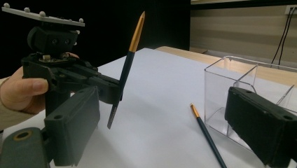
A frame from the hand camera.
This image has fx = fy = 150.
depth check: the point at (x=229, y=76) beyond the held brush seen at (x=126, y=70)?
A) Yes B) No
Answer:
A
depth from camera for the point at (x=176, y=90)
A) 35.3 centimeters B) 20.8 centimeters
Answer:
A
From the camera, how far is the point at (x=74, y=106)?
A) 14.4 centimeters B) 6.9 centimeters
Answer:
B
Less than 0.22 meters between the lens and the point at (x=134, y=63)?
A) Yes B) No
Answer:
B
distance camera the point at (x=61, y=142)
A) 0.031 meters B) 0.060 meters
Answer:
B
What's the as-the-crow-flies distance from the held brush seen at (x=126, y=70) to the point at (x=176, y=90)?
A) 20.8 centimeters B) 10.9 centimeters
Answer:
A
